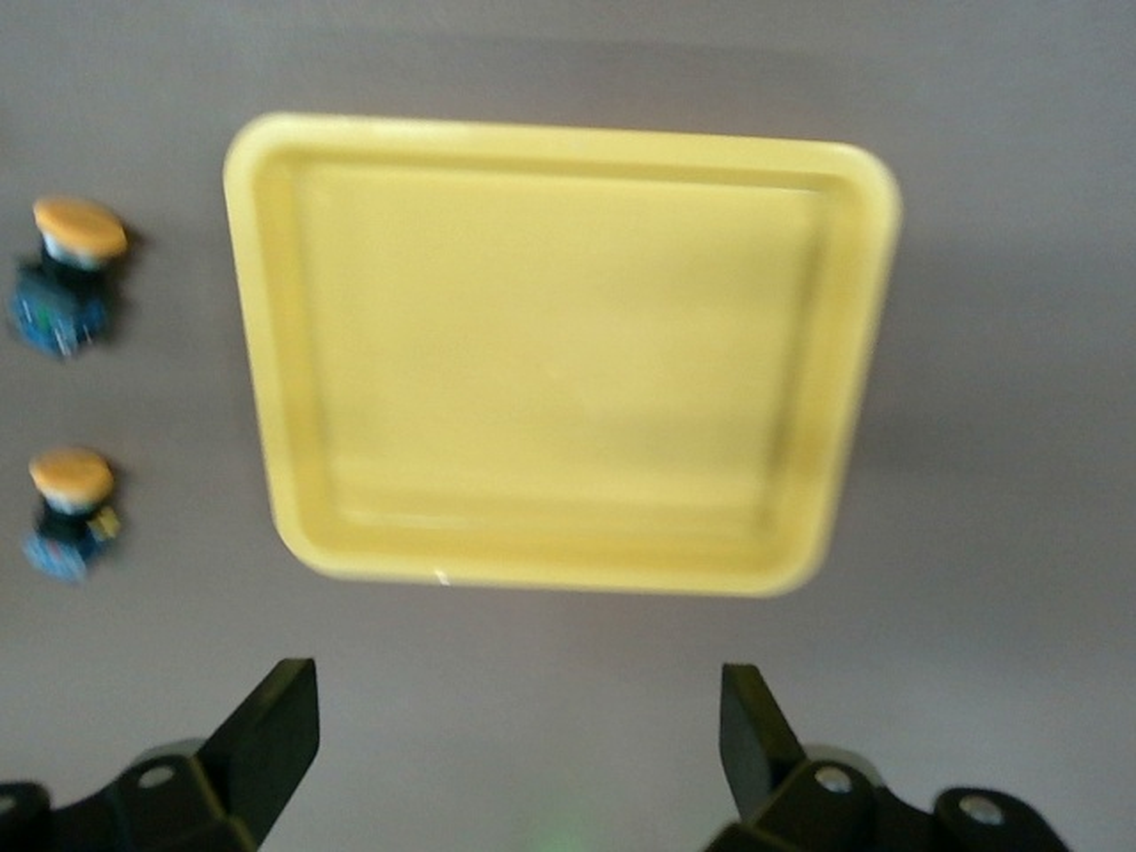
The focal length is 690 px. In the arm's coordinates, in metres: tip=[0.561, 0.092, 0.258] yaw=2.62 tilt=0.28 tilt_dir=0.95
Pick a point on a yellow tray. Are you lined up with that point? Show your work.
Yellow tray: at (558, 355)
Spot straight below the gripper: (561, 362)
Gap right in the image ≈ -0.001 m
Gap up in the image ≈ 0.004 m
Image right, in the arm's axes = (cos(yaw), sin(yaw)) = (cos(2.62), sin(2.62)) = (-0.867, 0.498)
Image up, in the arm's axes = (-sin(yaw), cos(yaw)) = (-0.498, -0.867)
Move = gap right × image right + gap up × image up = -0.001 × (-0.867, 0.498) + 0.004 × (-0.498, -0.867) = (-0.001, -0.004) m
Goal = tip + move = (0.561, 0.092) + (-0.001, -0.004) = (0.560, 0.088) m
Length of the move = √((-0.001)² + (-0.004)²) = 0.004 m
Lined up (within 0.02 m)? 0.004 < 0.02, so yes
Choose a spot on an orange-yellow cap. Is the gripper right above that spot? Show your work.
Orange-yellow cap: at (84, 229)
Spot straight below the gripper: (561, 362)
Gap right in the image ≈ -0.245 m
Gap up in the image ≈ 0.081 m
Image right, in the arm's axes = (cos(yaw), sin(yaw)) = (cos(2.62), sin(2.62)) = (-0.867, 0.498)
Image up, in the arm's axes = (-sin(yaw), cos(yaw)) = (-0.498, -0.867)
Move = gap right × image right + gap up × image up = -0.245 × (-0.867, 0.498) + 0.081 × (-0.498, -0.867) = (0.172, -0.192) m
Goal = tip + move = (0.561, 0.092) + (0.172, -0.192) = (0.733, -0.100) m
Length of the move = √(0.172² + (-0.192)²) = 0.258 m
Lined up (within 0.02 m)? 0.258 ≥ 0.02, so no
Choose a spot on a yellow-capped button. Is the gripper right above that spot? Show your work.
Yellow-capped button: at (73, 474)
Spot straight below the gripper: (561, 362)
Gap right in the image ≈ -0.297 m
Gap up in the image ≈ -0.063 m
Image right, in the arm's axes = (cos(yaw), sin(yaw)) = (cos(2.62), sin(2.62)) = (-0.867, 0.498)
Image up, in the arm's axes = (-sin(yaw), cos(yaw)) = (-0.498, -0.867)
Move = gap right × image right + gap up × image up = -0.297 × (-0.867, 0.498) + (-0.063) × (-0.498, -0.867) = (0.289, -0.093) m
Goal = tip + move = (0.561, 0.092) + (0.289, -0.093) = (0.850, -0.001) m
Length of the move = √(0.289² + (-0.093)²) = 0.304 m
Lined up (within 0.02 m)? 0.304 ≥ 0.02, so no
